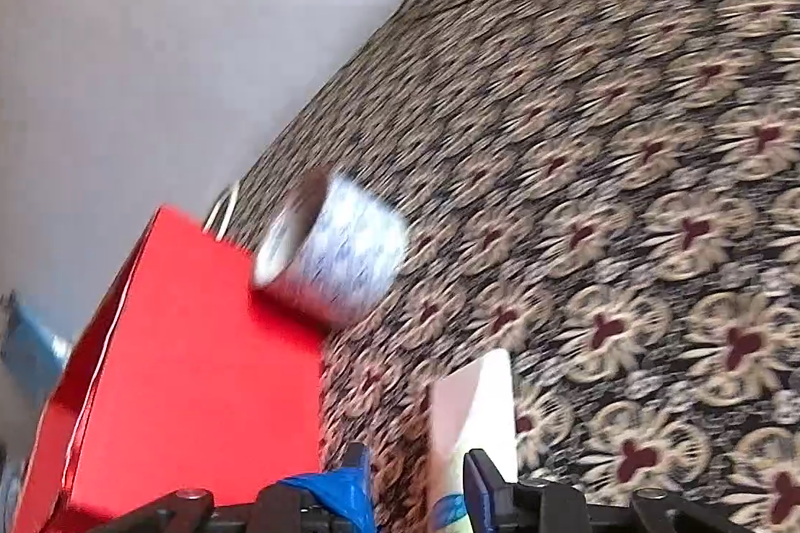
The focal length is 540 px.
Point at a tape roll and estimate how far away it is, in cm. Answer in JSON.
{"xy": [333, 247], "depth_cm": 26.5}
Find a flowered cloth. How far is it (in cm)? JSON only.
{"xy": [687, 153], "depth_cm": 18.3}
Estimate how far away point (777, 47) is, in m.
0.163
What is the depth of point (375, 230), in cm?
27.8
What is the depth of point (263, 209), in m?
0.549
